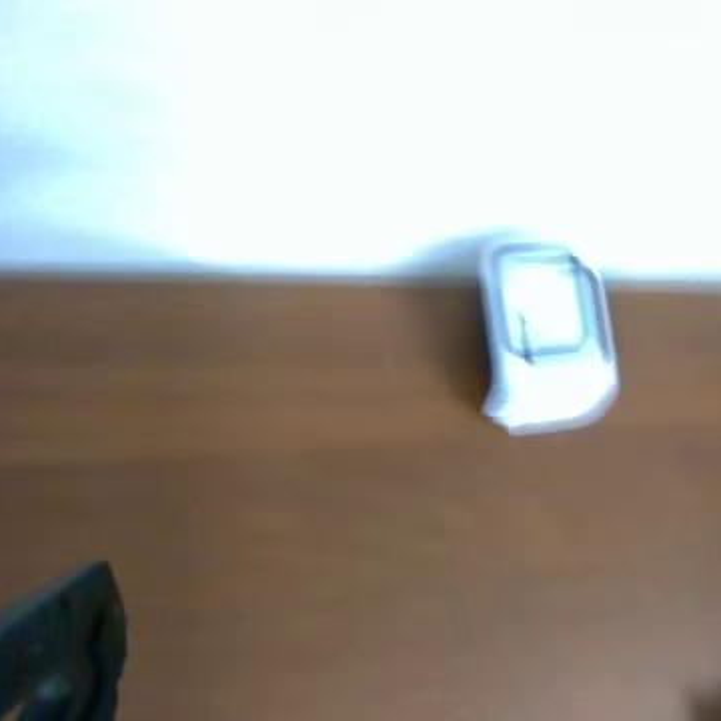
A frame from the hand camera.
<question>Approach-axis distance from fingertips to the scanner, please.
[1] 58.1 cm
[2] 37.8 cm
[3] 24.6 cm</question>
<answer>[2] 37.8 cm</answer>
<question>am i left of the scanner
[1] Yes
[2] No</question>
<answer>[1] Yes</answer>
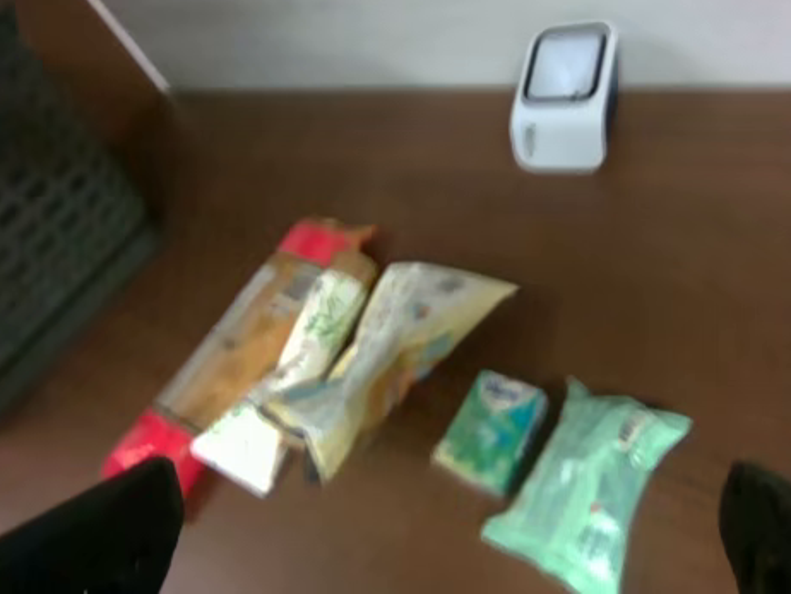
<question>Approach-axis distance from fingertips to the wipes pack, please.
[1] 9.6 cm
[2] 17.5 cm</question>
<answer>[2] 17.5 cm</answer>
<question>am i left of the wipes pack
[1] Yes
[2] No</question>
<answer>[1] Yes</answer>
